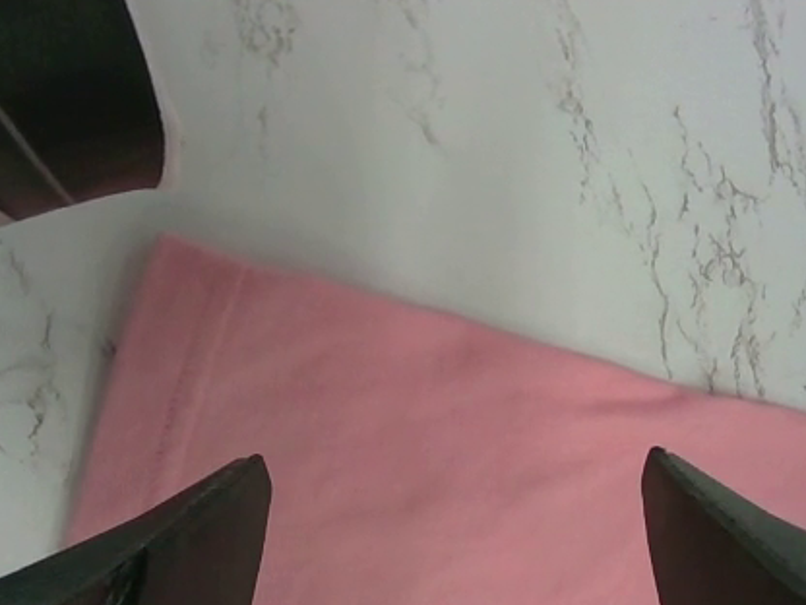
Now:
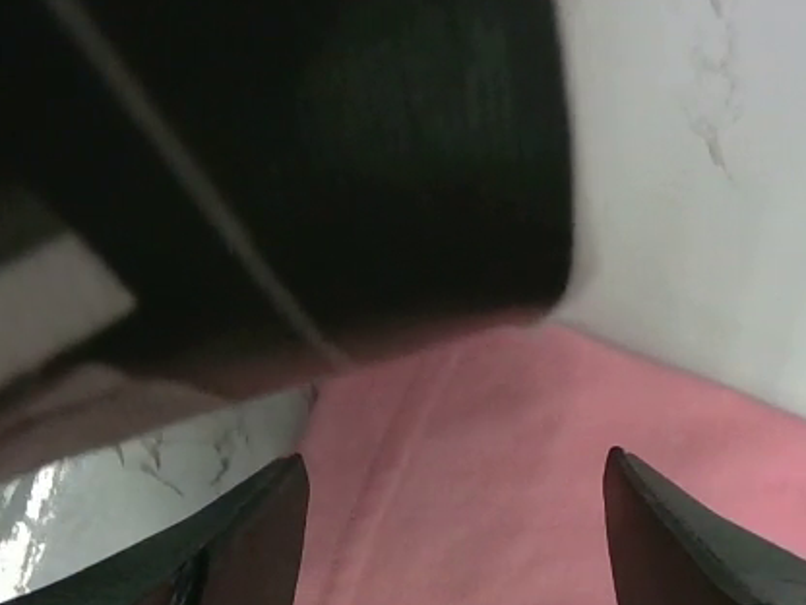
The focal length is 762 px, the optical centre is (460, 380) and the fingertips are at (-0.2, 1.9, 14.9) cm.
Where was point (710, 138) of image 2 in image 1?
[423, 123]
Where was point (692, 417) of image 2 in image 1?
[439, 344]
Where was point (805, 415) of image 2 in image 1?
[529, 335]
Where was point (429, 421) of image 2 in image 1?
[216, 365]
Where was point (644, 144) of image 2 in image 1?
[369, 131]
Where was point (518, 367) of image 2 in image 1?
[286, 313]
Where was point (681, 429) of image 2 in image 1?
[431, 354]
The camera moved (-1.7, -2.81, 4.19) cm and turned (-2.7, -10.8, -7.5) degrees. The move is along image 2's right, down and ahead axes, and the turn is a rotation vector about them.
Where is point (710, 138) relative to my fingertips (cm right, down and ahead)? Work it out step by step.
Same point in image 1: (423, 123)
Lens distortion: small
Corrected for the turn = (423, 123) rotated by (2.7, 10.8, 7.5) degrees = (605, 86)
Parallax in x = 605 - 710 = -105 px
Pixels from centre = 605 - 460 = 145 px
Depth = (focal length * move right - pixels from centre * move ahead) / parallax = (762 * (-1.7) - 145 * 4.19) / (-105) = (-1295.4 - 607.55) / (-105) = -1902.95 / (-105) = 18.1 cm
Right of the camera = (x - centre x) * depth / focal length = (710 - 460) * 18.1 / 762 = 5.9 cm
Down from the camera = (y - centre y) * depth / focal length = (138 - 380) * 18.1 / 762 = -5.7 cm
From the fingertips = (right, down, depth) - fingertips = (5.9, -5.7, 18.1) - (-0.2, 1.9, 14.9) = (6.1, -7.6, 3.2) cm
If I closed now, would that point be between the fingertips? no
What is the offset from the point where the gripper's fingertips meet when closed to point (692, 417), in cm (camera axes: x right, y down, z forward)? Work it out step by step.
Same point in image 1: (439, 344)
Lens distortion: small
Corrected for the turn = (439, 344) rotated by (2.7, 10.8, 7.5) degrees = (591, 314)
Parallax in y = 314 - 417 = -103 px
Pixels from centre = 314 - 380 = -66 px
Depth = (focal length * move down - pixels from centre * move ahead) / parallax = (762 * (-2.81) - (-66) * 4.19) / (-103) = (-2141.22 - (-276.54)) / (-103) = -1864.68 / (-103) = 18.1 cm
Right of the camera = (x - centre x) * depth / focal length = (692 - 460) * 18.1 / 762 = 5.5 cm
Down from the camera = (y - centre y) * depth / focal length = (417 - 380) * 18.1 / 762 = 0.9 cm
From the fingertips = (right, down, depth) - fingertips = (5.5, 0.9, 18.1) - (-0.2, 1.9, 14.9) = (5.7, -1.0, 3.2) cm
If I closed now, would that point be between the fingertips? no
